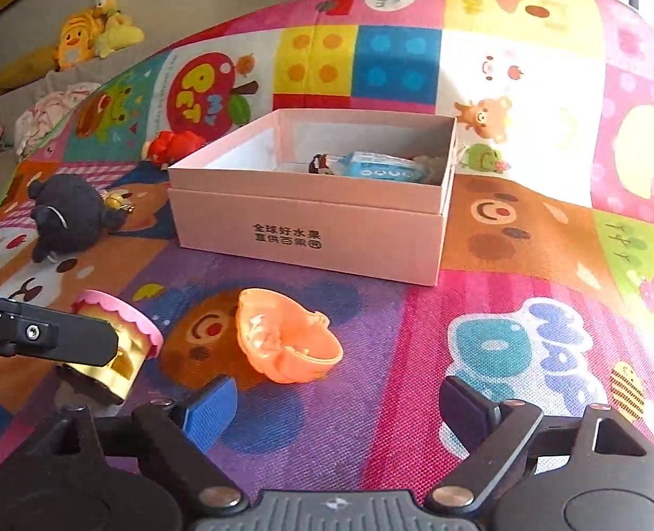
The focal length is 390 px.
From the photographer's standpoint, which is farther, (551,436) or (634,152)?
(634,152)

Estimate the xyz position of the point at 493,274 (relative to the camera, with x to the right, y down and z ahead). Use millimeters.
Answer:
(114, 5, 253)

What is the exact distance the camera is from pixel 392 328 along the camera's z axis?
221mm

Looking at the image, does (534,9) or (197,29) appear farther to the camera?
(197,29)

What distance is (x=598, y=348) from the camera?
0.627 feet

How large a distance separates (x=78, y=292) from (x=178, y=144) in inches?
9.73

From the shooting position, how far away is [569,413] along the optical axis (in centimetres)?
15.4

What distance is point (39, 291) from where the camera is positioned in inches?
10.72

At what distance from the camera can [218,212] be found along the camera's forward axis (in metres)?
0.27

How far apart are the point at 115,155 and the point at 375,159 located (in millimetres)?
438

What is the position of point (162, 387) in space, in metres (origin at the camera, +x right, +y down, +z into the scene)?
(-0.088, 0.064, 0.191)

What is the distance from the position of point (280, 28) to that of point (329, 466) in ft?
1.65

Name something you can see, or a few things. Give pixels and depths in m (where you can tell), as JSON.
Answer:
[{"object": "cup", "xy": [130, 348], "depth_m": 0.167}, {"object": "orange shell-shaped toy", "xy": [289, 338]}, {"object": "open pink box", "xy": [310, 227], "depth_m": 0.253}]

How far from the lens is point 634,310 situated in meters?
0.27

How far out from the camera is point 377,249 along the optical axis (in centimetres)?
24.7

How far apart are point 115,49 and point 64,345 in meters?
1.45

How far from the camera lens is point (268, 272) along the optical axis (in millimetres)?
273

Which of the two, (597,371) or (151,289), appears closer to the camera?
(597,371)
